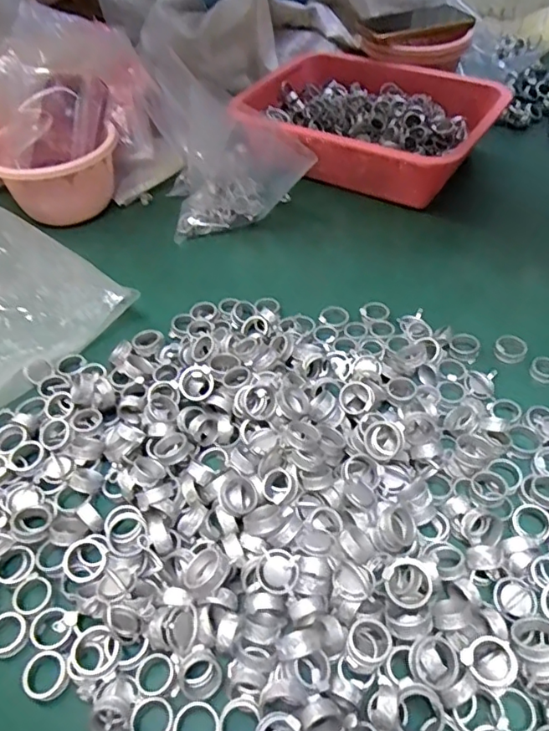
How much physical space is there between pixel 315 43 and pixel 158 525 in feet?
2.301

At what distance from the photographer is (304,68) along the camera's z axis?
775 mm

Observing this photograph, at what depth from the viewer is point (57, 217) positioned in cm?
64.7

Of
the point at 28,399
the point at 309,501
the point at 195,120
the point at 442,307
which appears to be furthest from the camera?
the point at 195,120

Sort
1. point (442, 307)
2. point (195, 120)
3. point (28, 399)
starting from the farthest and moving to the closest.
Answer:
point (195, 120) > point (442, 307) > point (28, 399)

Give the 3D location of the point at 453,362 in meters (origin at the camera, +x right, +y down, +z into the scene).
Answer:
(0.155, -0.003, 0.487)

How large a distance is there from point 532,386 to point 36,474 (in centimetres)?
40.7

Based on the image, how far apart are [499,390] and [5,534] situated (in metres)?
0.396

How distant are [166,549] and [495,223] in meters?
0.502

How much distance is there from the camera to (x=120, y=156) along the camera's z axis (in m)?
0.711

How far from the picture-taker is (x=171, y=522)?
0.393 m

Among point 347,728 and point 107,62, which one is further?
point 107,62

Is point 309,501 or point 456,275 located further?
point 456,275

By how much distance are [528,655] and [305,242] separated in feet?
1.469

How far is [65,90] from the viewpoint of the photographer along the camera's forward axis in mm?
617

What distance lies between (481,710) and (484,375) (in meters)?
0.250

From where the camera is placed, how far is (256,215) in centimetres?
64.6

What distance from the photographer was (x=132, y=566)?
0.363 m

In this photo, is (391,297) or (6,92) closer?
(391,297)

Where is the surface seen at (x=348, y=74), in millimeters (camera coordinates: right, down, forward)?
(102, -401, 769)

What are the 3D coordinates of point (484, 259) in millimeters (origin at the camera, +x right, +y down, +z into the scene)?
(225, -113, 599)

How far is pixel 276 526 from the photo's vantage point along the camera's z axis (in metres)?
0.360

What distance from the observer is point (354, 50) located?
2.686 feet
